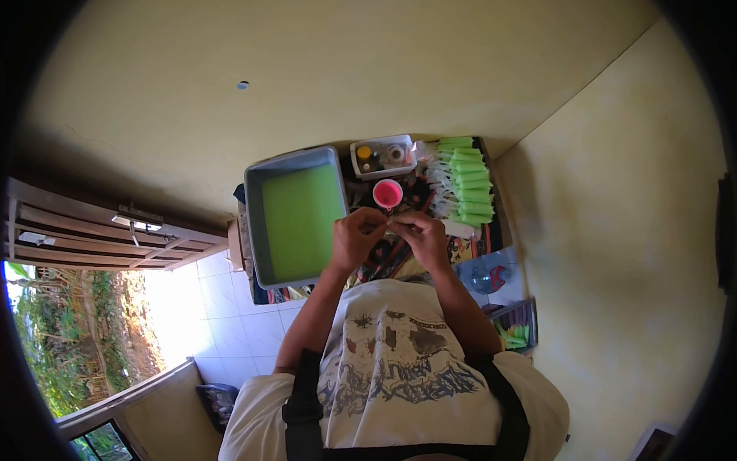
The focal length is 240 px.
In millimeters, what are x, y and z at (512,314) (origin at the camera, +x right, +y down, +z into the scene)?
(812, 474, 1109)

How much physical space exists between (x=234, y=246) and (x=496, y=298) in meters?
1.59

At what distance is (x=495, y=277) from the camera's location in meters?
1.02

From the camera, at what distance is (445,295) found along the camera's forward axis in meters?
0.43

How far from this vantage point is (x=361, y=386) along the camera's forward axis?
25.5cm

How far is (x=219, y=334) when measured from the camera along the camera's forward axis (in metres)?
1.39

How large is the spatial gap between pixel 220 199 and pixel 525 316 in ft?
5.28

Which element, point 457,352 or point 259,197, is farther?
point 259,197

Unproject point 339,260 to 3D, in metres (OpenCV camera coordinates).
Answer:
(-0.052, 0.053, 0.422)

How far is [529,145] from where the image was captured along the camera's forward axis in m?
0.81

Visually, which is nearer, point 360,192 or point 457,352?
point 457,352

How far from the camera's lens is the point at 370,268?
0.77m

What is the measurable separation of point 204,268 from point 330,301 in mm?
1514

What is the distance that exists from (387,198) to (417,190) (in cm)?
12.9

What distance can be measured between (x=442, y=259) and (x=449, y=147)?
0.56m

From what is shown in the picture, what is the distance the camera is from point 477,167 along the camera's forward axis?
0.75 metres

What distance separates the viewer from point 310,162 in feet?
2.45

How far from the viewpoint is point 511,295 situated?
3.996ft

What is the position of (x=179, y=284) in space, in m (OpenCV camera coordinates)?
(-1.515, 0.430, 1.443)

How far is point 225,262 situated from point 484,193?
160.0cm
